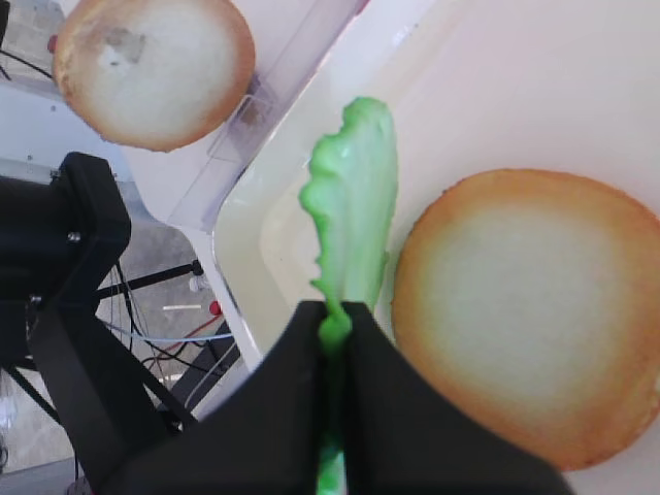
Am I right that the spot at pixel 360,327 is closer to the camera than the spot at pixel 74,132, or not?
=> yes
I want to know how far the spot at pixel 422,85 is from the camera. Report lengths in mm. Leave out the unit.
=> 227
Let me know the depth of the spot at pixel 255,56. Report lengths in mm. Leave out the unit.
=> 279
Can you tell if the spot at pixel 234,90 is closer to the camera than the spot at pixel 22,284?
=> yes
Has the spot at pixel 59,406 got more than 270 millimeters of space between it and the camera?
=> yes
